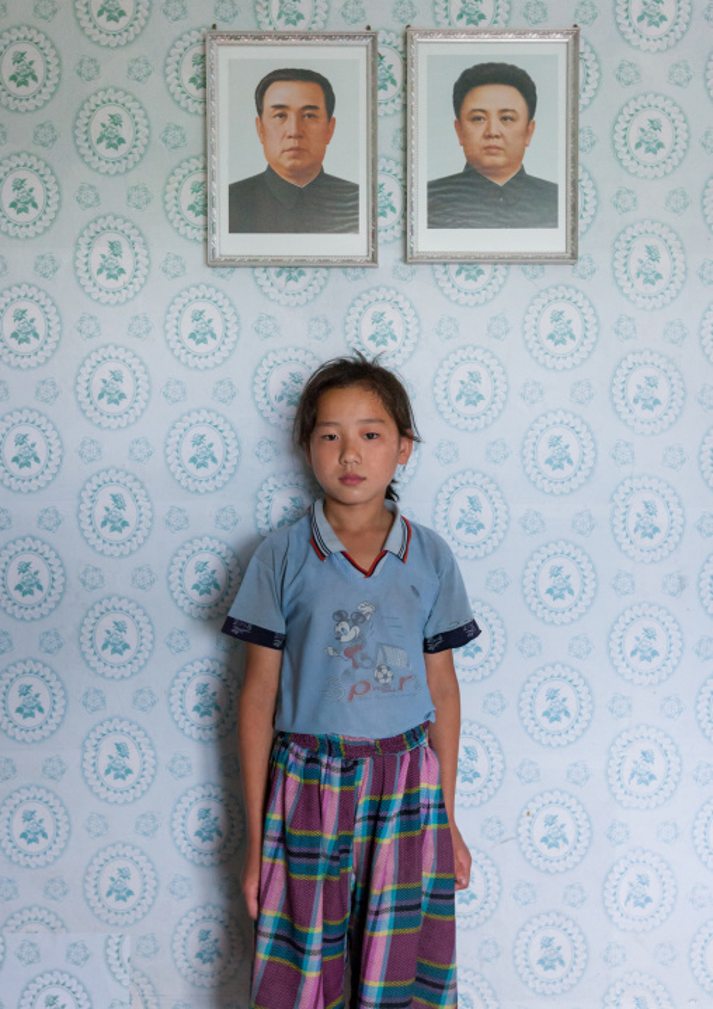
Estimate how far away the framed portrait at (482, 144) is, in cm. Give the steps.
Endpoints: (492, 29), (492, 263)
True size ≈ 34.1 cm
Size in pixels = 263 − 29 = 234 px
Focal length ≈ 830 px
Distance from the camera = focal length × true size / size in pixels = 830 × 34.1 / 234 = 121.0 cm
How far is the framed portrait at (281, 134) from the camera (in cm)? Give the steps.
Endpoints: (287, 30), (287, 267)
True size ≈ 34.4 cm
Size in pixels = 267 − 30 = 237 px
Distance from the camera = focal length × true size / size in pixels = 830 × 34.4 / 237 = 120.5 cm
